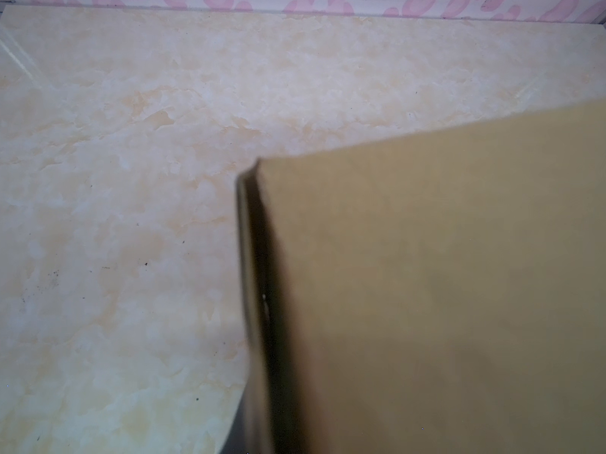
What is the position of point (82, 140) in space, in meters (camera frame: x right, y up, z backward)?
(-0.298, 0.110, -0.307)

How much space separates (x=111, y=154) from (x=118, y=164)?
0.018m

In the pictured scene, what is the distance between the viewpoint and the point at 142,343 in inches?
9.78

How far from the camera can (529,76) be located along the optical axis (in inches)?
19.76

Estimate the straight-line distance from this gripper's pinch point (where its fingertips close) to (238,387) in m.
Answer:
0.199

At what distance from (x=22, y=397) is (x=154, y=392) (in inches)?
4.93

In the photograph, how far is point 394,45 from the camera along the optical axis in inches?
18.64

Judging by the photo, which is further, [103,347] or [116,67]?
[116,67]

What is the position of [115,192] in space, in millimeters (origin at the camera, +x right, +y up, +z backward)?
(-238, 41, -293)

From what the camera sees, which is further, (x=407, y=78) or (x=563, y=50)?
(x=563, y=50)

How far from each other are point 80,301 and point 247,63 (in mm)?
389

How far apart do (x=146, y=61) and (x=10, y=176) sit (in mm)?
240

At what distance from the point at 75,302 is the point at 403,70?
0.567 meters

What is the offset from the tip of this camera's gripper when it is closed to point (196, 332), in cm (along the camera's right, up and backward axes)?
(-10.3, -5.6, -16.9)

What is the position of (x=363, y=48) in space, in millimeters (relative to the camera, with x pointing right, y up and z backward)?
(101, 290, -459)

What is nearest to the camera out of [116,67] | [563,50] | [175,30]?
[116,67]

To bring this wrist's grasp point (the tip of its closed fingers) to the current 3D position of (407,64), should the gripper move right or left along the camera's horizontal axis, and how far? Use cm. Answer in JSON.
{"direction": "right", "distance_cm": 18.8}

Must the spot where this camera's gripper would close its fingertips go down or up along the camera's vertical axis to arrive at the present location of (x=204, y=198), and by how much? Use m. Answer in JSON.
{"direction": "up", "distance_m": 0.085}

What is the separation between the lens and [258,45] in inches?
16.51

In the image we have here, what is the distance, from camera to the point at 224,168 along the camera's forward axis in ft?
1.093

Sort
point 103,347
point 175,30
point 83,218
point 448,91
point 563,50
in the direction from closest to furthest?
point 103,347 < point 83,218 < point 175,30 < point 448,91 < point 563,50

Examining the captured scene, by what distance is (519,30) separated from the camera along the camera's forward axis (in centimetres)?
54.5

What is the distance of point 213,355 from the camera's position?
259 mm

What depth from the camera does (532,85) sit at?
496 mm

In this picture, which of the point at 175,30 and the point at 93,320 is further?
the point at 175,30

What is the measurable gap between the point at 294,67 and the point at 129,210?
325 millimetres

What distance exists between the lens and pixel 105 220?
0.280 metres
